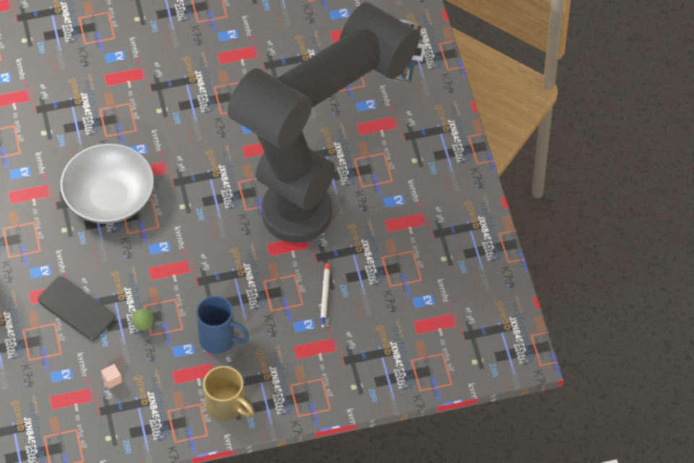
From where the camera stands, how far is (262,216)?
5371 millimetres

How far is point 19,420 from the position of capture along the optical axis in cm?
512.9

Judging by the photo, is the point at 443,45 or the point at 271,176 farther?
the point at 443,45

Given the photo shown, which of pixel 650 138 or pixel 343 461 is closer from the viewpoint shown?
pixel 343 461

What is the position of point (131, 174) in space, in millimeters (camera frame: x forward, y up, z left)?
(5417, 116, 440)

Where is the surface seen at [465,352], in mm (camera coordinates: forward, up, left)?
(5207, -238, -232)

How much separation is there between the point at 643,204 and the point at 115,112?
5.101ft

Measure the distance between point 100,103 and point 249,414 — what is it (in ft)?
2.70

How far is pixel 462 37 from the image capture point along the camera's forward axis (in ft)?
20.26

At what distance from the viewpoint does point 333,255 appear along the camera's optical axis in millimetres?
5326

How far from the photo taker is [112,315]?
524.3cm

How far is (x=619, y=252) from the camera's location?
6402mm

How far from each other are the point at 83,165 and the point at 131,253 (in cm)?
22.5

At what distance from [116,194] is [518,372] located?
90.4 centimetres

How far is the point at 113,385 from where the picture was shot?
516.7 cm

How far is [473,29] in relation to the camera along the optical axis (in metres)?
6.76

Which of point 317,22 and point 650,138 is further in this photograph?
point 650,138
